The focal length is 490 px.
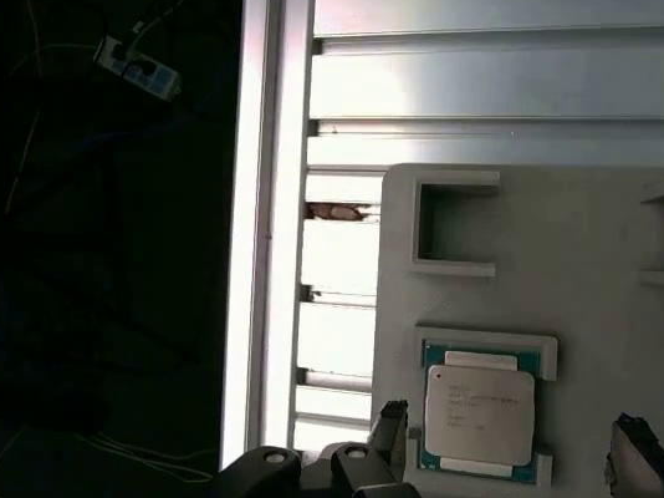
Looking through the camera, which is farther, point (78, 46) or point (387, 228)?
point (78, 46)

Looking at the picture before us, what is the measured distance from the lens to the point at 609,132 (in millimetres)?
204

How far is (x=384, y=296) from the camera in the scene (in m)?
0.217

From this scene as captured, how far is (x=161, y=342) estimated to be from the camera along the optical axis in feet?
3.573

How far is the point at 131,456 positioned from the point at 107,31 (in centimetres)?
95.8

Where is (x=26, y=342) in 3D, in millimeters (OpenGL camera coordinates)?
(-717, -220, -1162)

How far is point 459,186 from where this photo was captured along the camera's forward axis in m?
0.185

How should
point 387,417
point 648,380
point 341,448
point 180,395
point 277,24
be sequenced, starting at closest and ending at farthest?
1. point 341,448
2. point 387,417
3. point 648,380
4. point 277,24
5. point 180,395

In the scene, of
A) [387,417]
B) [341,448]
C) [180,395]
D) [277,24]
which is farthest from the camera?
[180,395]

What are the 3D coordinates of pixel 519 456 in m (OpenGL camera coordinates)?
(0.074, -0.082, -0.194)

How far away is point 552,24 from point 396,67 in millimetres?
69

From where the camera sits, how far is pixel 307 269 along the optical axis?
0.232 metres

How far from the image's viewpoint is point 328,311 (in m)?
0.230

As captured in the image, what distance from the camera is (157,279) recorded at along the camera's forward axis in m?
1.090

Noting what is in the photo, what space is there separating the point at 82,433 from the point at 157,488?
21.5cm

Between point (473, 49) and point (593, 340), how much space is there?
134 mm

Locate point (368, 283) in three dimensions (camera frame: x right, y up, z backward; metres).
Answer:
(0.017, -0.016, -0.225)

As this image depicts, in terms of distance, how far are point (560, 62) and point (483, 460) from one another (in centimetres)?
16.9

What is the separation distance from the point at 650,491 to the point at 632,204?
12.7 cm

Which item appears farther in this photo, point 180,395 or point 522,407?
point 180,395

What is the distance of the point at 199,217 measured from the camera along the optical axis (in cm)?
106.9

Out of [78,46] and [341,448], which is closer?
[341,448]

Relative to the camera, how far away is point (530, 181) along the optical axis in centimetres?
20.5
